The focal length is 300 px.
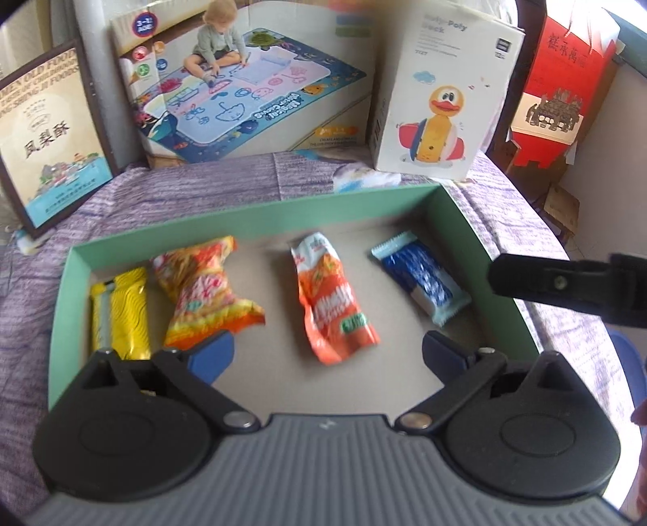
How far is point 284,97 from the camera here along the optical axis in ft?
1.089

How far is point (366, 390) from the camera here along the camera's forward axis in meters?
0.221

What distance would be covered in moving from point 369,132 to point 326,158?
0.239 feet

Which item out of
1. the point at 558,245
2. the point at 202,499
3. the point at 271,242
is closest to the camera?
the point at 202,499

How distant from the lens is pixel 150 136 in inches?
12.42

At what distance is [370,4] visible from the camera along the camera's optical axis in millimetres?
249

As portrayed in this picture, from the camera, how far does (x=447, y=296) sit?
0.851ft

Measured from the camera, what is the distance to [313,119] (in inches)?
14.49

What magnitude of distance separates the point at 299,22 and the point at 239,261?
271 mm

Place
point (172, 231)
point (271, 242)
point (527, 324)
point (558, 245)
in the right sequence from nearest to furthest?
point (527, 324)
point (172, 231)
point (271, 242)
point (558, 245)

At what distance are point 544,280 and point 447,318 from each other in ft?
0.515

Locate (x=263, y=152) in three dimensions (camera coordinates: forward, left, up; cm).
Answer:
(39.0, 8.7, 14.7)

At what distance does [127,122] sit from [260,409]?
37.8 centimetres

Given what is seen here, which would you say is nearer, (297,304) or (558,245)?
(297,304)

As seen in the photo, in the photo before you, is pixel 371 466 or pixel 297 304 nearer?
pixel 371 466

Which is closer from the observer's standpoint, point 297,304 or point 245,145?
point 297,304

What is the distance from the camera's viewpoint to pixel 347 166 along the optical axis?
0.381 metres

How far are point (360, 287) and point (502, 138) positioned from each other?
0.728 m

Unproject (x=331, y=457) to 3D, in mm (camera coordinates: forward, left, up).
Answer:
(50, -1, -38)

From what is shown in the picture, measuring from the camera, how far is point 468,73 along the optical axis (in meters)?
0.260

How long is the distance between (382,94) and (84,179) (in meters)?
0.409

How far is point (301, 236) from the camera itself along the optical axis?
29.4 centimetres

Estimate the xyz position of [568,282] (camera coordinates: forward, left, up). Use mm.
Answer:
(85, -90, -8)
